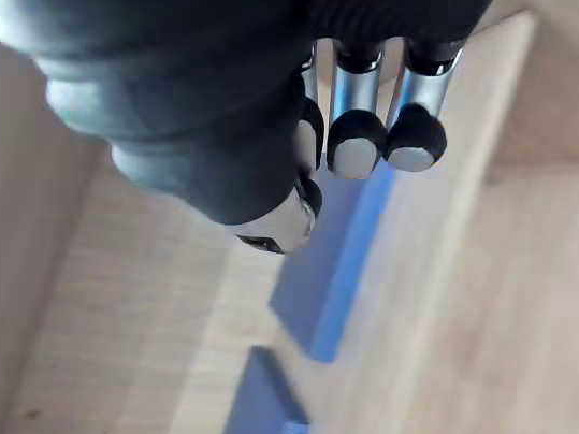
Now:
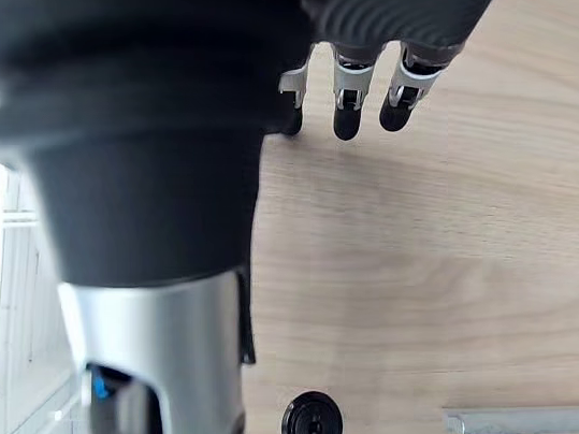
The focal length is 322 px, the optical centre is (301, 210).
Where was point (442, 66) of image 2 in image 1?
on the gripper
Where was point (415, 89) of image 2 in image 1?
on the gripper
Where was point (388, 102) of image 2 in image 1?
on the gripper
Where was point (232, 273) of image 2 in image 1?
on the gripper
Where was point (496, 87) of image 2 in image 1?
hidden
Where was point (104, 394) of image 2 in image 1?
on the gripper
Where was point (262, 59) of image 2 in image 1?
on the gripper
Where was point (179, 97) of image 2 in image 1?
on the gripper
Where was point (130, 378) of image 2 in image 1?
on the gripper
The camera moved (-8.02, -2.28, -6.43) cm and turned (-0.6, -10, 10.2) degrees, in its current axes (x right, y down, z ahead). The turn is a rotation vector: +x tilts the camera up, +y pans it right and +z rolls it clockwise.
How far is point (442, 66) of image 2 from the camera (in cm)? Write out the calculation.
In image 1: it moves with the camera, so can't triangulate
Depth by eye: about 12.3 cm
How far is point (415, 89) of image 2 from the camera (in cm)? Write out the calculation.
In image 1: it moves with the camera, so can't triangulate
Depth by eye: about 14.9 cm
